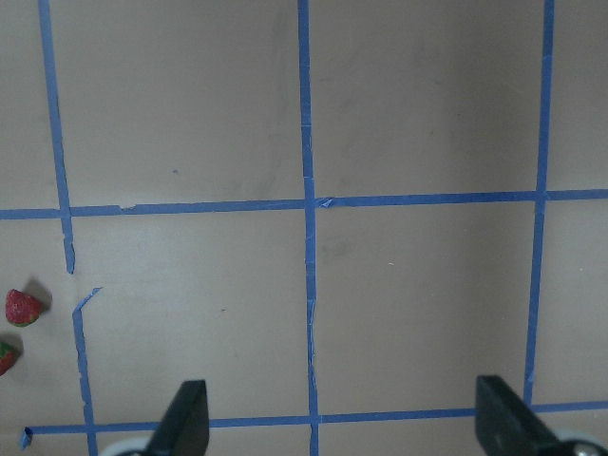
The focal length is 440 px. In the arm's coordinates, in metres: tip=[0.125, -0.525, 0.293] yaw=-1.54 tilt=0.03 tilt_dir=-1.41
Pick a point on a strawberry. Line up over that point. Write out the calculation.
Strawberry: pixel (24, 309)
Spot straight below the gripper: (310, 257)
Gap right in the picture: about -0.280 m
Gap up in the picture: about -0.037 m
Picture right, in the arm's axes = (cos(yaw), sin(yaw)) = (cos(-1.54), sin(-1.54)) = (0.031, -1.000)
Picture up, in the arm's axes = (-sin(yaw), cos(yaw)) = (1.000, 0.031)
Move = gap right * picture right + gap up * picture up = -0.280 * (0.031, -1.000) + (-0.037) * (1.000, 0.031) = (-0.046, 0.279) m
New position = tip + move = (0.125, -0.525) + (-0.046, 0.279) = (0.079, -0.246) m
Length of the move = sqrt((-0.046)^2 + 0.279^2) = 0.283 m
Lined up to begin with (within 0.02 m)? 0.283 >= 0.02, so no
